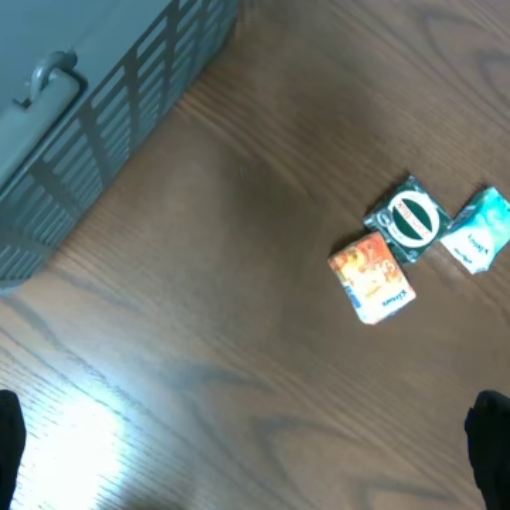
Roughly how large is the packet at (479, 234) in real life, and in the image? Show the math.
Physical size ≈ 7.7 cm
Endpoints: (458, 260), (507, 201)
Apparent size = √((507 − 458)² + (260 − 201)²) = 77 px
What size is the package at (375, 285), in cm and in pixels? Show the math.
Physical size ≈ 7.6 cm
Endpoints: (352, 244), (392, 314)
Apparent size = √((392 − 352)² + (314 − 244)²) = 81 px
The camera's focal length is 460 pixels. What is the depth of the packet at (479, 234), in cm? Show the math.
Depth = focal length × physical size / apparent size = 460 × 7.7 / 77 = 46.0 cm
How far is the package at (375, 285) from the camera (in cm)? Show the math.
Depth = focal length × physical size / apparent size = 460 × 7.6 / 81 = 43.2 cm
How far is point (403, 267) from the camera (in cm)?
46.8
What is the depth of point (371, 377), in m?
0.45
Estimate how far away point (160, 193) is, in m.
0.44
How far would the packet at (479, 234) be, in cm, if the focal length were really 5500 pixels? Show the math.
Depth = focal length × physical size / apparent size = 5500 × 7.7 / 77 = 550.0 cm
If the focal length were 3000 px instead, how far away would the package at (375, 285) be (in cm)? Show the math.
Depth = focal length × physical size / apparent size = 3000 × 7.6 / 81 = 281.5 cm
